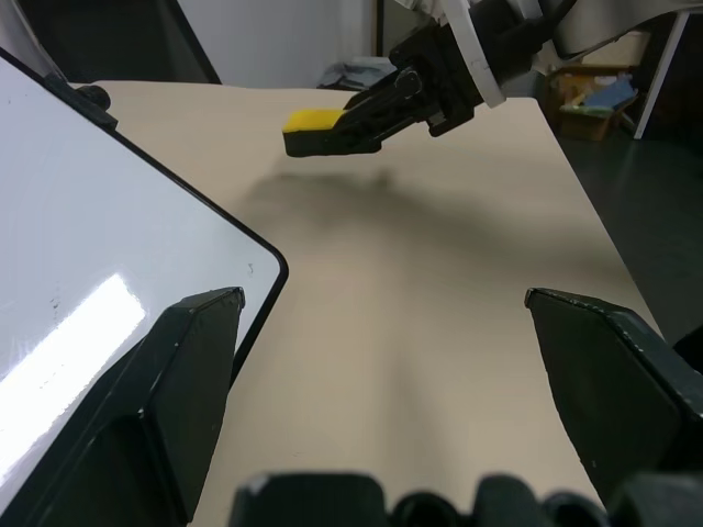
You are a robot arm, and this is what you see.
Which object lies further away from the lens, pixel [212, 275] or pixel [140, 464]?
Pixel [212, 275].

How far into the scene is pixel [352, 103], counting from the camera in mm? Say it as you would aloud.
Two hundred seventy-seven millimetres.

In this picture, how far from the camera is pixel [180, 181] in mm? Say it as you would aloud.
One hundred ninety-one millimetres.

Is pixel [365, 395] less than 370 millimetres out from the lens? Reply YES or NO.
YES.

